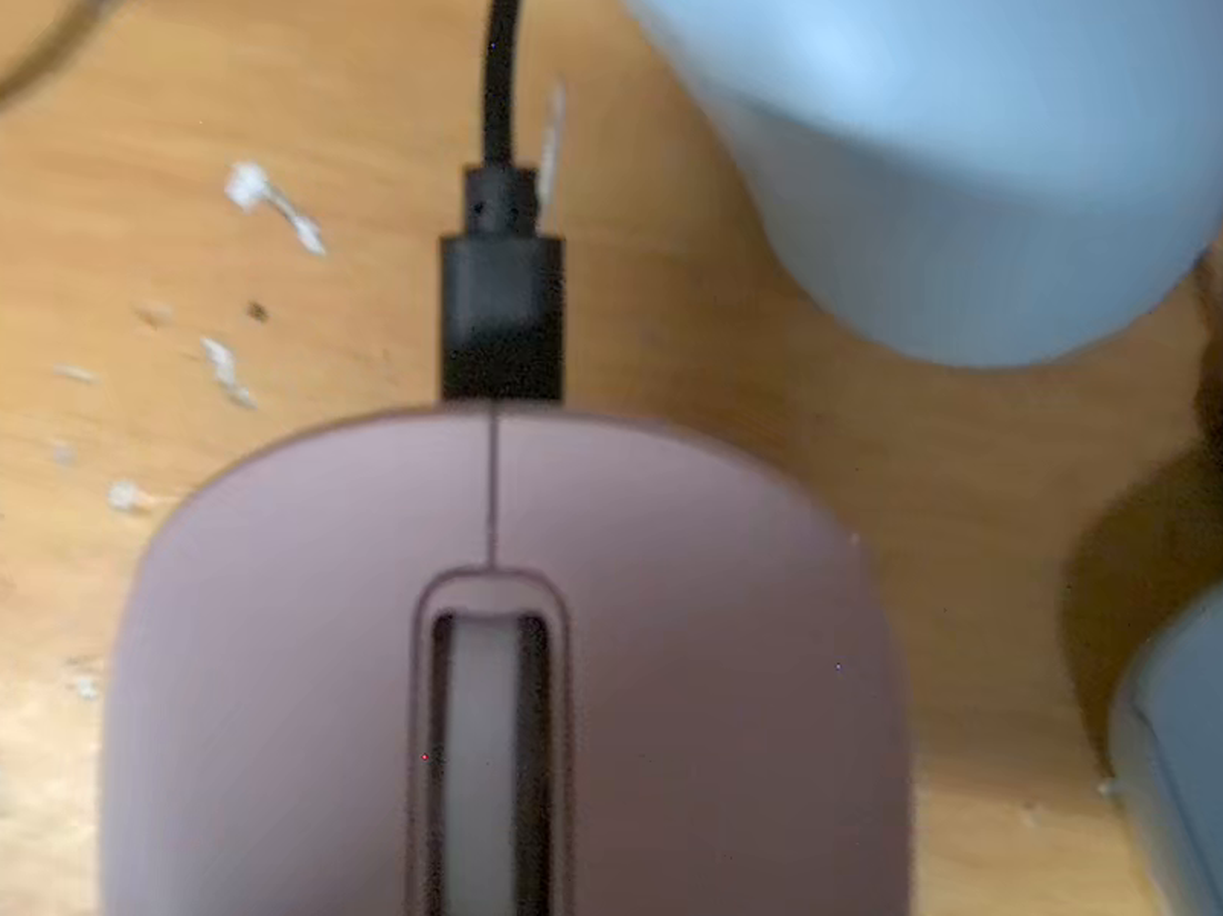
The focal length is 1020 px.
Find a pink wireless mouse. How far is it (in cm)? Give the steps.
Pixel: (346, 884)
Endpoints: (102, 859), (909, 859)
Apparent size = 909 − 102 = 807 px
True size ≈ 5.4 cm
Distance = focal length × true size / apparent size = 1020 × 5.4 / 807 = 6.8 cm
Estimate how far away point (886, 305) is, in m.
0.123
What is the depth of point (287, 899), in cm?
6.6
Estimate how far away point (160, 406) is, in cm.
15.0
